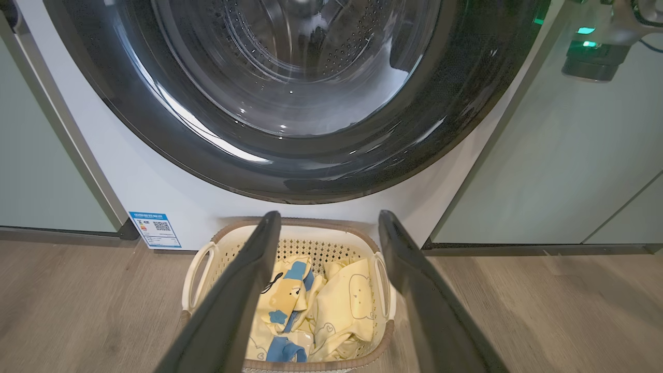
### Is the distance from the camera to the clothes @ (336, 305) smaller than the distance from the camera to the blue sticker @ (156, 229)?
Yes

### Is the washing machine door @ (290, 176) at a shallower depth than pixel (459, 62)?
No

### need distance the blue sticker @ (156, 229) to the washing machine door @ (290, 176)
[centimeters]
About 32.7 centimeters

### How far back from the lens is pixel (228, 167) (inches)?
About 13.8 inches

